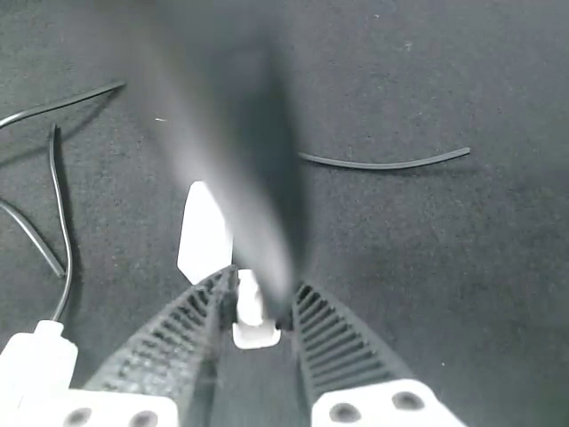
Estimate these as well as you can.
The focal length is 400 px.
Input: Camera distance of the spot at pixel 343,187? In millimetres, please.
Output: ~218 mm
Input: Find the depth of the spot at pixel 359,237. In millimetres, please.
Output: ~208 mm
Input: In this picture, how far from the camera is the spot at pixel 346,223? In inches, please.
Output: ~8.3 in
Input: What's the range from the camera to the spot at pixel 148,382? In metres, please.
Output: ~0.079 m
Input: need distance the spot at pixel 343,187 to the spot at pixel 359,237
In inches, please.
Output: ~1.2 in
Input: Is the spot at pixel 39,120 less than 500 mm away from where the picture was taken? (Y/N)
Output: Y
